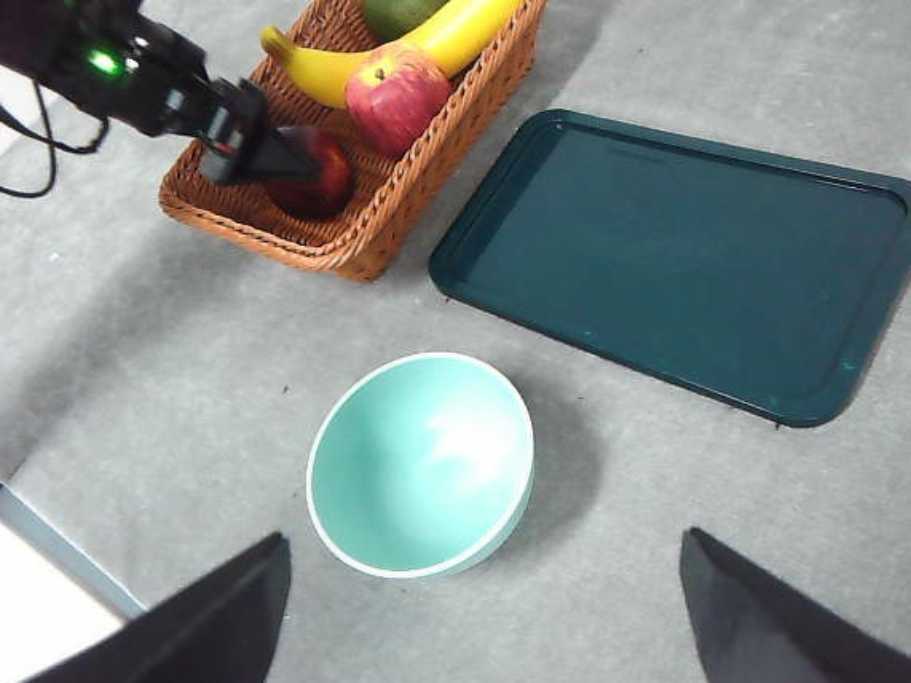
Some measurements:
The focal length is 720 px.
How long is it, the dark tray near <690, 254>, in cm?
about 27.0 centimetres
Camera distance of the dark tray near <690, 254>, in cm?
about 42.8 centimetres
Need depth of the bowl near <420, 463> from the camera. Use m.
about 0.417 metres
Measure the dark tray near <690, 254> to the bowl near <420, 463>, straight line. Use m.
about 0.202 metres
